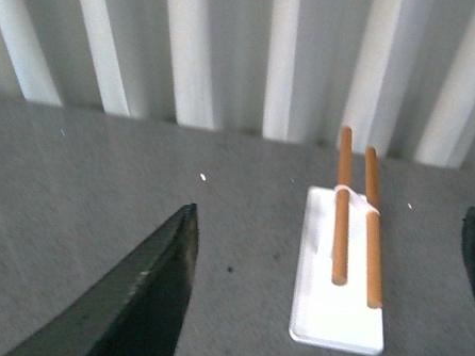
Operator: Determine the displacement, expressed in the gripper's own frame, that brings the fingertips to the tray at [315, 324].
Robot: 20 mm right; 326 mm down; 206 mm forward
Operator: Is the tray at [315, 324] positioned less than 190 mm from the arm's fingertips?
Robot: No
